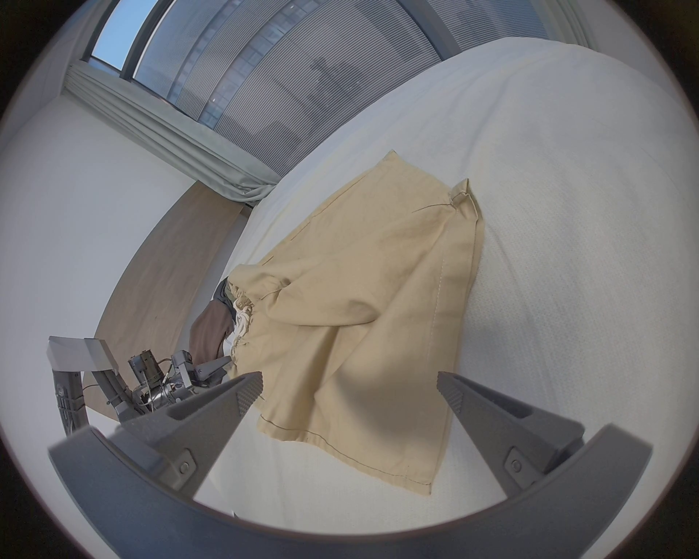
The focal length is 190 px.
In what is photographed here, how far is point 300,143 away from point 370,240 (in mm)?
1280

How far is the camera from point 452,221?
13.0 centimetres

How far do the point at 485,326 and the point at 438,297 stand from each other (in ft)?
0.13

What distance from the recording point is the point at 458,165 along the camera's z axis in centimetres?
17.7

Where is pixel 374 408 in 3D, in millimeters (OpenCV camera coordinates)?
(19, 92, 119)

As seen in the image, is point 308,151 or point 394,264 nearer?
point 394,264

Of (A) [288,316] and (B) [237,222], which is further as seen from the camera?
(B) [237,222]

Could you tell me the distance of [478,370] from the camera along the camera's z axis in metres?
0.10

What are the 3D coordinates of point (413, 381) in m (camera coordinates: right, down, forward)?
(0.043, 0.068, 0.113)

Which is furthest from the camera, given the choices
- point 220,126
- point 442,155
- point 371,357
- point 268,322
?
point 220,126

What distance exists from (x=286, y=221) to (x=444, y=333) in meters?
0.50

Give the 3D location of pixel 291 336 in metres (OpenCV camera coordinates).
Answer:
(-0.078, 0.077, 0.249)

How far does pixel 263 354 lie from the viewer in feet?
0.92

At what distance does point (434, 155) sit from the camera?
215 mm

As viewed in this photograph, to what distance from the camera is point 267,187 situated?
113.7 cm

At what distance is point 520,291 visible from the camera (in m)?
0.10

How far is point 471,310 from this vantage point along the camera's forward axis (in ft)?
0.39

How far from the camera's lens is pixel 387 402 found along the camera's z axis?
117 millimetres

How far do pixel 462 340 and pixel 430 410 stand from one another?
0.05 metres

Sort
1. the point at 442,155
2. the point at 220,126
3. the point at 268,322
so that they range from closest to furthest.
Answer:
the point at 442,155 → the point at 268,322 → the point at 220,126

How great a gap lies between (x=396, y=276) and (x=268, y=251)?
44.7 centimetres

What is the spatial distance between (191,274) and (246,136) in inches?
37.05
